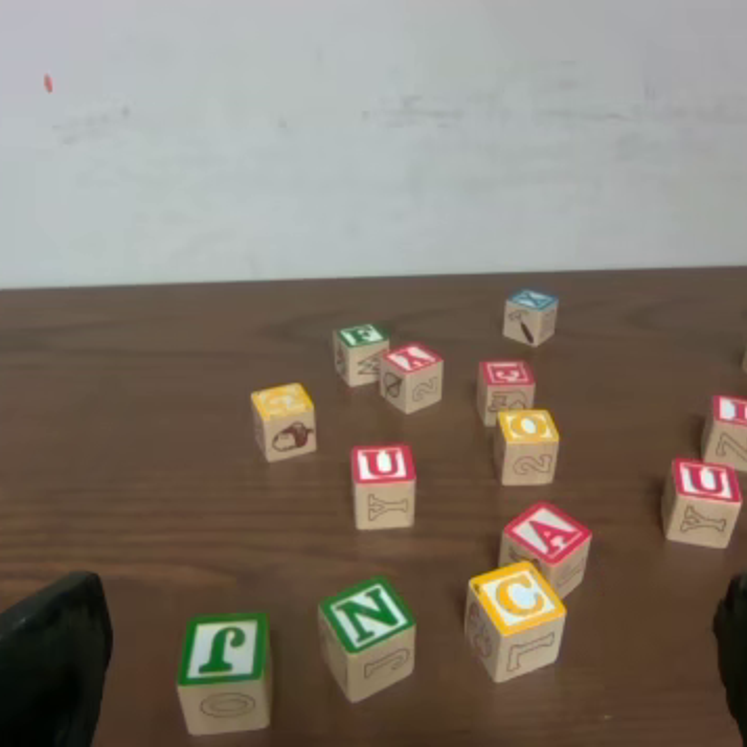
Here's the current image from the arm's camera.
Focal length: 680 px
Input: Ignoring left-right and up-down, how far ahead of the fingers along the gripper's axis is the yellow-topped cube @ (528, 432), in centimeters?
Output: 24.3
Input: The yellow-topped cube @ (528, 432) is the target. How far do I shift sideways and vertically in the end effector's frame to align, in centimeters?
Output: 6.5 right / 11.7 down
